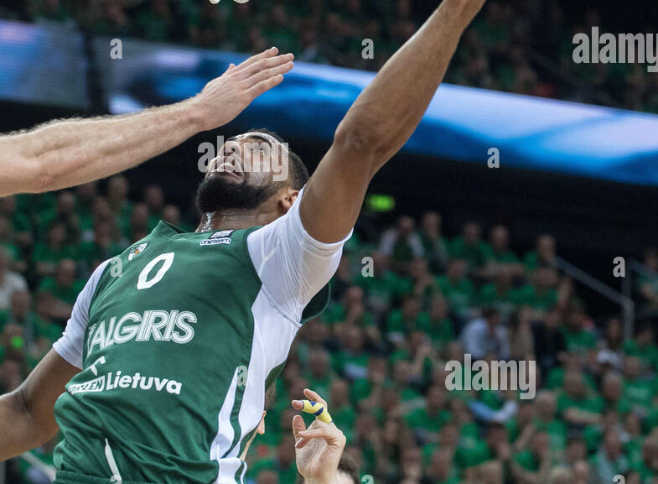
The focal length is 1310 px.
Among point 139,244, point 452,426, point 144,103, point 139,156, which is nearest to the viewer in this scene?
point 139,156

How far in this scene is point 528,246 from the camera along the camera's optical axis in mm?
15888

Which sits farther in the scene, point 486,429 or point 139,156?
point 486,429

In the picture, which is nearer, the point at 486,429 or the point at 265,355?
the point at 265,355

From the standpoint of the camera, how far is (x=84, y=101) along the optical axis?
11.8m

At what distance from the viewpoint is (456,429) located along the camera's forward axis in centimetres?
1002

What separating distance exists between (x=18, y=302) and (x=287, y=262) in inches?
246

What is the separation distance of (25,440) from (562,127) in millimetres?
11134

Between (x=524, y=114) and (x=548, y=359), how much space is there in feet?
10.5

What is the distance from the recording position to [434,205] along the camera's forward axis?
15.6 m

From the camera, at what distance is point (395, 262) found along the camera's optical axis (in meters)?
12.4

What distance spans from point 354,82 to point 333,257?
31.8 ft

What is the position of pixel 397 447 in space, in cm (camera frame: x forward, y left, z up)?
(961, -49, -149)

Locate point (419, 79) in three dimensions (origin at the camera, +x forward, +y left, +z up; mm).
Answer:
(3078, -212, 381)

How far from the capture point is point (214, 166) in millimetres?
3836

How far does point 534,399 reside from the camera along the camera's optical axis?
1080 centimetres

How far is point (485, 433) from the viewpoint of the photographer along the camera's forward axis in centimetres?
1057

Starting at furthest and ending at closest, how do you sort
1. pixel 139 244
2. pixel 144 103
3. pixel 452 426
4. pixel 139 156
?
1. pixel 144 103
2. pixel 452 426
3. pixel 139 244
4. pixel 139 156

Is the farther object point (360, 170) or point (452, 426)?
point (452, 426)

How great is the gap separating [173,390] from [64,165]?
0.64 m

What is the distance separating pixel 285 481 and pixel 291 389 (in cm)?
101

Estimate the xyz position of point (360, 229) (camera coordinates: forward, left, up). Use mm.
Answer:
(13412, -323, 129)

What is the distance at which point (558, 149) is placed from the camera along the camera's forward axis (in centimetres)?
1432
